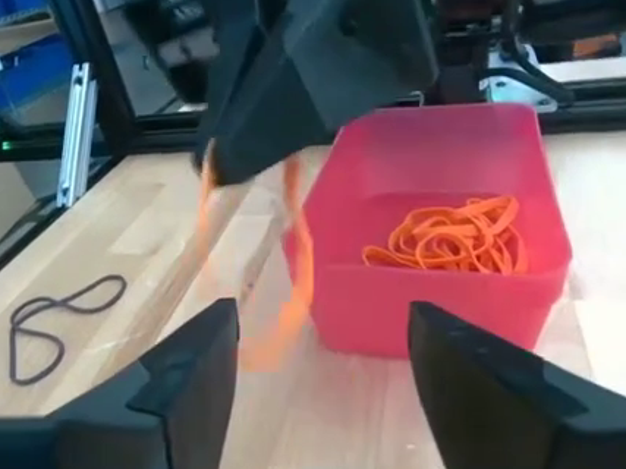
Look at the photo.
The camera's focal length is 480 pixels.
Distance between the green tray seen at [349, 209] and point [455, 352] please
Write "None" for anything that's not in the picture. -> None
